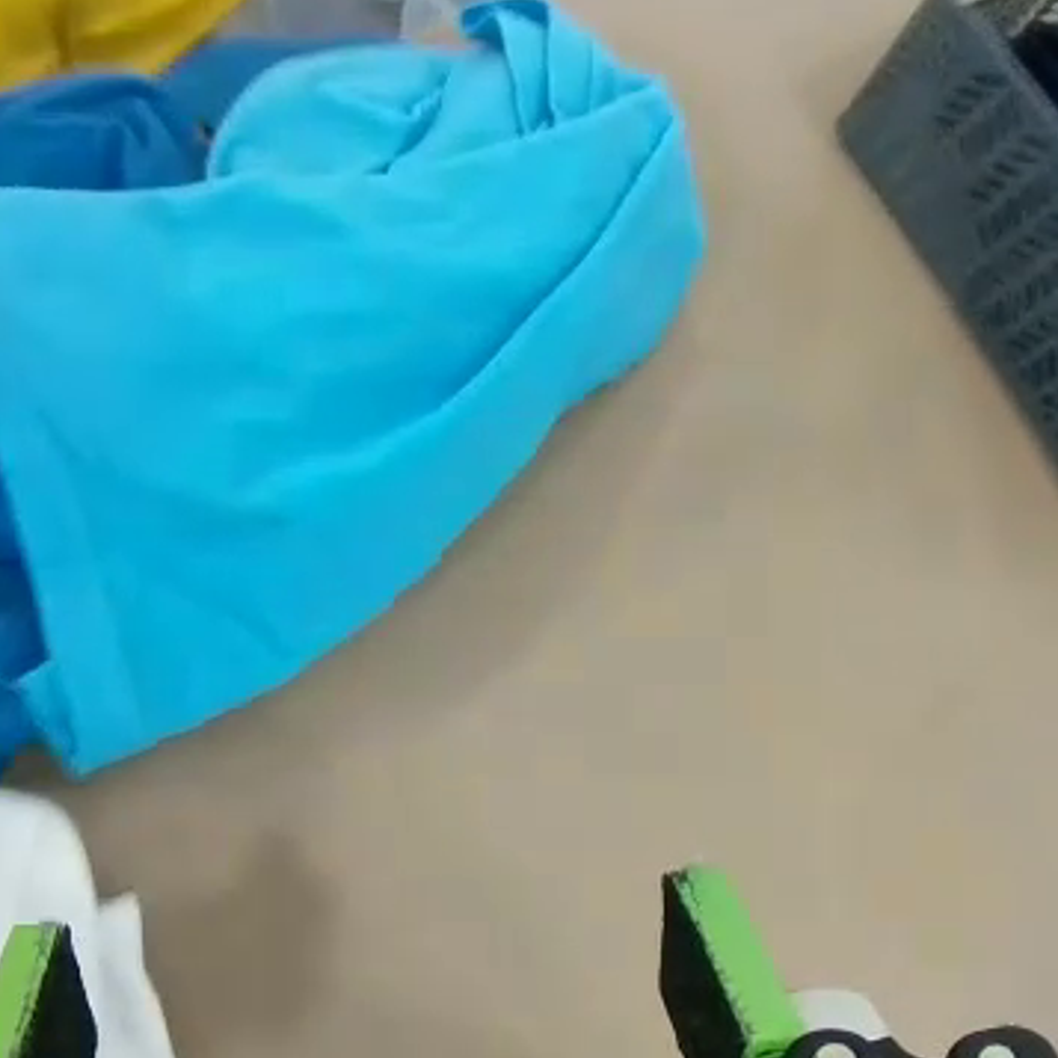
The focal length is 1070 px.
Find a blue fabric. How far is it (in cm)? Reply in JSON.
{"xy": [253, 383], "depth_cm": 31.1}
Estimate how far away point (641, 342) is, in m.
0.394
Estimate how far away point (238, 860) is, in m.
0.371
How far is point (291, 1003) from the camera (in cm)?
36.4
